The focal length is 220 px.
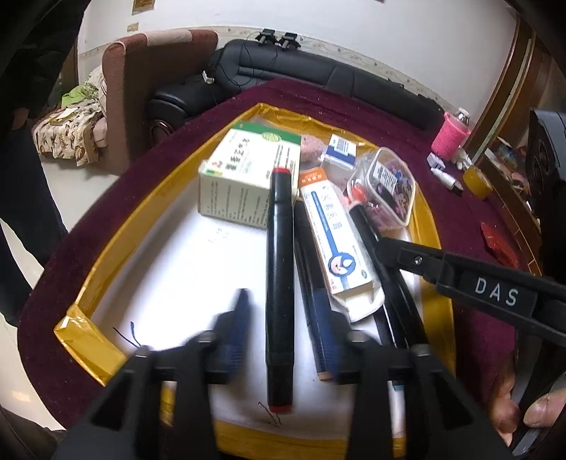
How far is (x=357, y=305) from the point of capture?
0.451 feet

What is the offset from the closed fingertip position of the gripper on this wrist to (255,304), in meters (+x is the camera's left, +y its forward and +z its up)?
(0.017, 0.007, -0.009)

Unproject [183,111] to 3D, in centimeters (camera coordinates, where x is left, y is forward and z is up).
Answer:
(54.1, 95.4, 69.3)

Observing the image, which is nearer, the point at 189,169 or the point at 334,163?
the point at 189,169

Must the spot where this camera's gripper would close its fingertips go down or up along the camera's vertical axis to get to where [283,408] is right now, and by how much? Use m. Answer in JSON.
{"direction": "down", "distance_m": 0.057}

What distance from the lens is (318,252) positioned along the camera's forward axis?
0.162 m

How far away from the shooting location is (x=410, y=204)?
0.680 ft

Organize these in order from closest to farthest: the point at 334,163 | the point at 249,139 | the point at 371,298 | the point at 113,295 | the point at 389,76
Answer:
the point at 113,295 < the point at 371,298 < the point at 249,139 < the point at 334,163 < the point at 389,76

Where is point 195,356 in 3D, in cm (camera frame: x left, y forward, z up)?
(3.1, 6.6, -4.3)

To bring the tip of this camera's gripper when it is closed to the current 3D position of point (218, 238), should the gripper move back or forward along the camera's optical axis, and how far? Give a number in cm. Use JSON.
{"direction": "forward", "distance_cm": 3.0}

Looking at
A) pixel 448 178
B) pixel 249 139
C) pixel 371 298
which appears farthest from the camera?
pixel 448 178

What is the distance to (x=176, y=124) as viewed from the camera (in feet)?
3.291

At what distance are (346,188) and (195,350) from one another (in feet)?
0.619

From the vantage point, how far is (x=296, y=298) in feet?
0.476

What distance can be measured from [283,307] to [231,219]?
0.293ft

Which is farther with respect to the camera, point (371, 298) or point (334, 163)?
point (334, 163)

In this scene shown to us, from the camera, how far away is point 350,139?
10.21 inches

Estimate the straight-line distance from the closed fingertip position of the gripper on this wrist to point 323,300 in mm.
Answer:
29

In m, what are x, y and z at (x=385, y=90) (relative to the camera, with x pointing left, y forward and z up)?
(-0.734, 1.152, 1.044)

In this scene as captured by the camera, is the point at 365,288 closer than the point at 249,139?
Yes

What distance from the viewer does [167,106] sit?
3.019 ft

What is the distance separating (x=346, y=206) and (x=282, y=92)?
0.425 meters

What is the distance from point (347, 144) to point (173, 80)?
4.601ft

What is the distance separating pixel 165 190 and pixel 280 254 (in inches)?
3.62

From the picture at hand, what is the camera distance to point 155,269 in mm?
131

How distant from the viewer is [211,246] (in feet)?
0.508

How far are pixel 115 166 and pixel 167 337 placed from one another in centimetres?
148.9
